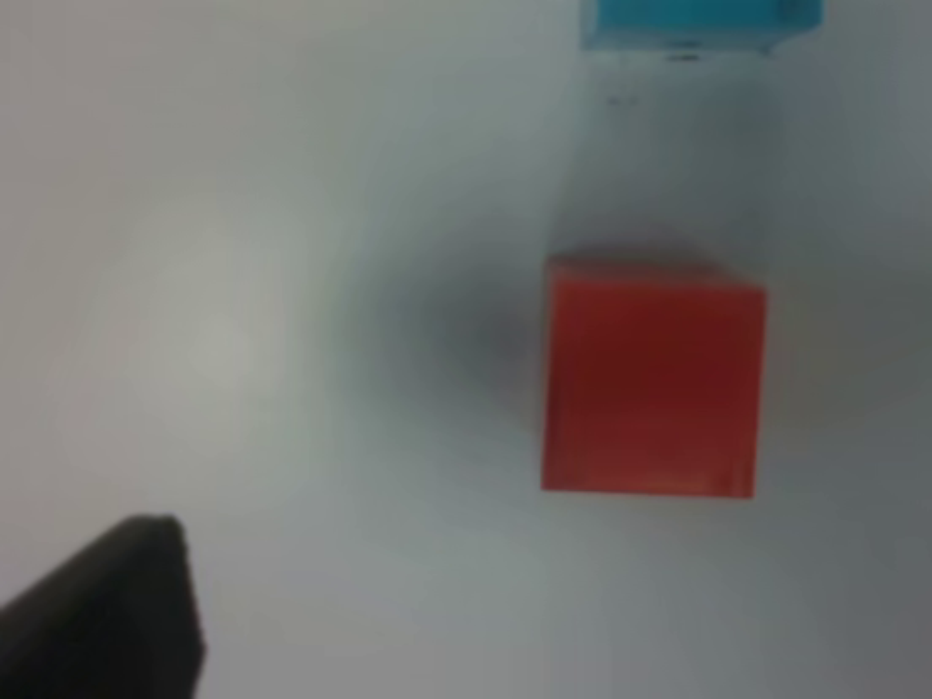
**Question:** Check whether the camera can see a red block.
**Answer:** Yes.

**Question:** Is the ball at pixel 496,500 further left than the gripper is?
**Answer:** No ball in this image.

